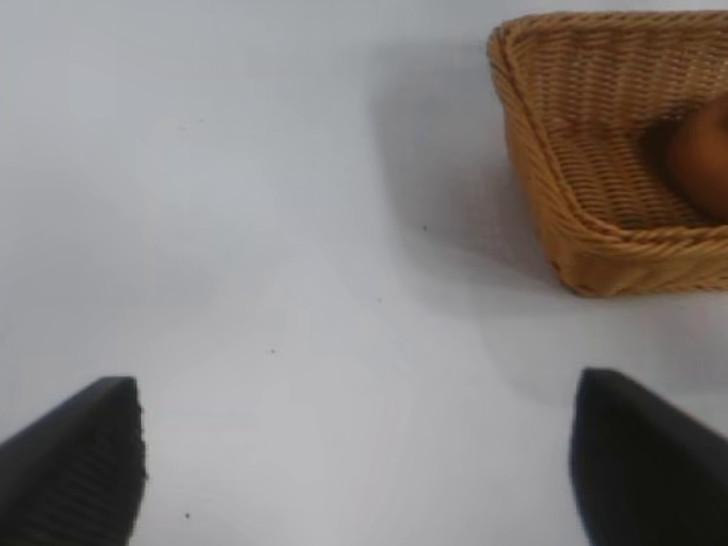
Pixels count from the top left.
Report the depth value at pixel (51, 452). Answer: The camera is 9.3 centimeters from pixel (51, 452).
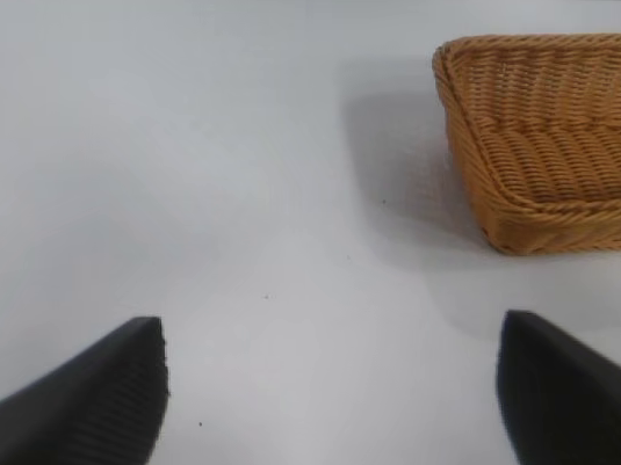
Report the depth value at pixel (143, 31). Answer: The camera is 59.7 centimeters from pixel (143, 31).
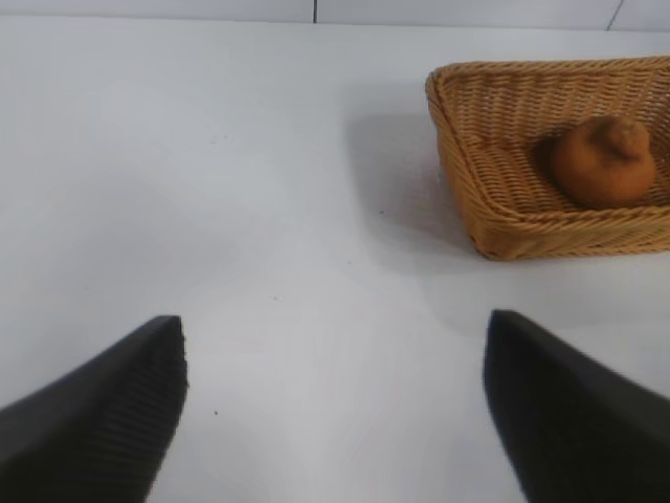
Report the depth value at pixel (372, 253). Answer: The camera is 44.9 centimeters from pixel (372, 253).
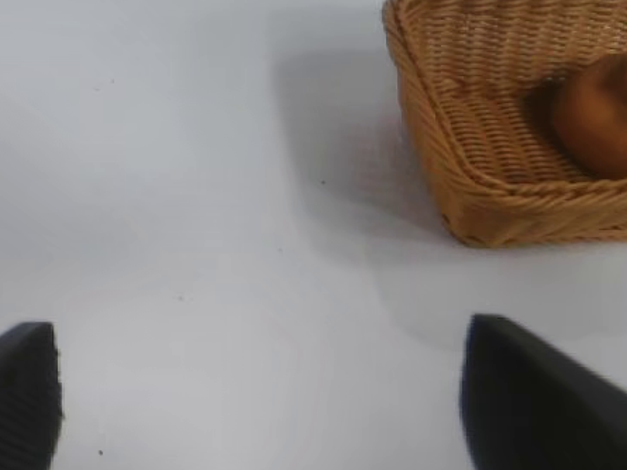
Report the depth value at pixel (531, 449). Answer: The camera is 10.2 centimeters from pixel (531, 449).
